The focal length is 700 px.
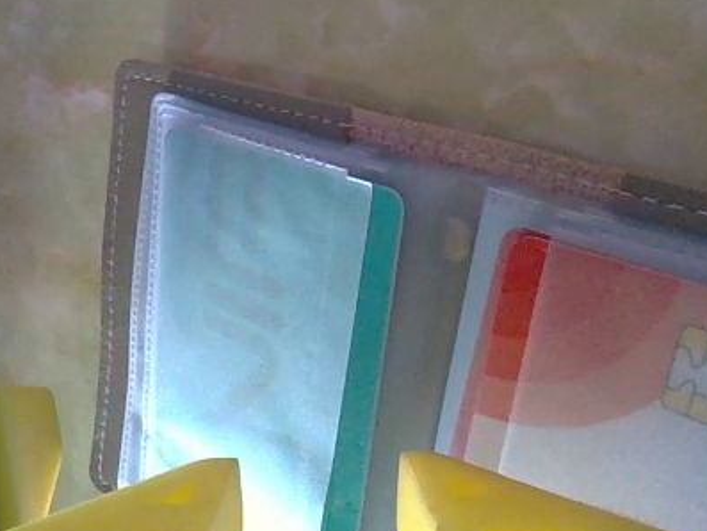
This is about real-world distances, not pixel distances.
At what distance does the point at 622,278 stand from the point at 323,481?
0.063m

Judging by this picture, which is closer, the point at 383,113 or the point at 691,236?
the point at 691,236

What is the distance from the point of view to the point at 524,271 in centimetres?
9.5

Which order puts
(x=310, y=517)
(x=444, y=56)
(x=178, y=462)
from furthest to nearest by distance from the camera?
1. (x=178, y=462)
2. (x=310, y=517)
3. (x=444, y=56)

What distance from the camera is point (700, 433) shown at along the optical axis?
85 millimetres

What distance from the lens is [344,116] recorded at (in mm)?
118

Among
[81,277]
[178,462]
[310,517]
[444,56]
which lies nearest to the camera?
[444,56]

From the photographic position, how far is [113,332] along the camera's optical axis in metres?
0.161

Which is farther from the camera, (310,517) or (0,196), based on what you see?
(0,196)

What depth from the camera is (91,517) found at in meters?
0.074

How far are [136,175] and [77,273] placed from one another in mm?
37

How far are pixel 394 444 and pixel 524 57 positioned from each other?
0.204ft

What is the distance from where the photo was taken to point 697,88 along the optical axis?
88 mm

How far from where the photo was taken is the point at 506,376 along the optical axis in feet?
0.324

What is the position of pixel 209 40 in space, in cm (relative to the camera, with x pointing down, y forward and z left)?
(-4.4, 13.2, 2.8)

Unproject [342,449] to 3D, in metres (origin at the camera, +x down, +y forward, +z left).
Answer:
(0.031, 0.119, 0.002)

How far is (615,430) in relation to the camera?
9.1 centimetres

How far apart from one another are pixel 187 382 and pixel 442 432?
57 mm

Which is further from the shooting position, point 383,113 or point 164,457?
point 164,457

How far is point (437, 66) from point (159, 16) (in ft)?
0.217

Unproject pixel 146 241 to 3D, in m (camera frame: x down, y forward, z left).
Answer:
(-0.005, 0.140, 0.043)

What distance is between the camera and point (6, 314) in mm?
197
